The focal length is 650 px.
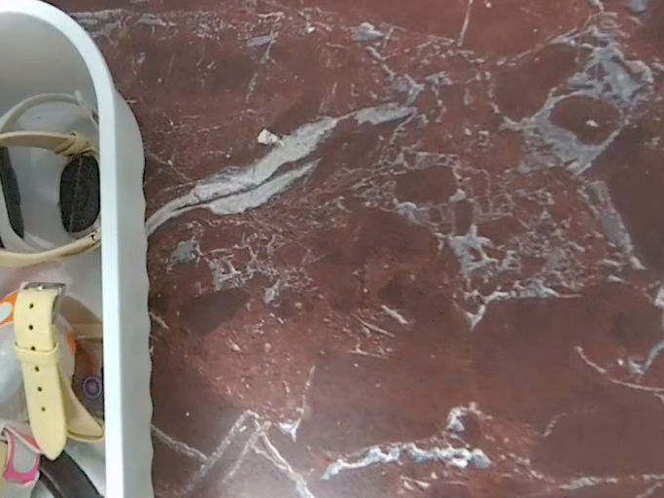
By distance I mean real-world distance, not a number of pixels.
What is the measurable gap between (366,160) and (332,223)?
0.026m

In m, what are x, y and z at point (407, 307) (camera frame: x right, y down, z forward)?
(0.025, 0.020, 0.263)

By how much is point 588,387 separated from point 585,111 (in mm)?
89

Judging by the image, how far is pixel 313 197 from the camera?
0.877 feet

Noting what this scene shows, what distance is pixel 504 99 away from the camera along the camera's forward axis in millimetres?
267

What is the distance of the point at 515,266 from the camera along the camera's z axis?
0.262m

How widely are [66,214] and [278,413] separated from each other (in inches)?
4.54

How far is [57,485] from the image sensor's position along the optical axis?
0.744 feet

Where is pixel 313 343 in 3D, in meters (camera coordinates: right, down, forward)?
(-0.009, 0.034, 0.264)

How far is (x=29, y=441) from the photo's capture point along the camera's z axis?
0.226 meters

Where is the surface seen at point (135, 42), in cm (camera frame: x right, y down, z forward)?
(-8.7, -8.6, 27.7)

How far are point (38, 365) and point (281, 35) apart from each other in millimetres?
157

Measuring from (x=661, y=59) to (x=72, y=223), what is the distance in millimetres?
225

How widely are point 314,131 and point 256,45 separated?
0.142ft

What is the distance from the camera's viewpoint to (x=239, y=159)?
0.270 m

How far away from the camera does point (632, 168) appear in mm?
262

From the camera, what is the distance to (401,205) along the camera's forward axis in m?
0.266

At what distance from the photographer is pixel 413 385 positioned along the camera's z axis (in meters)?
0.261
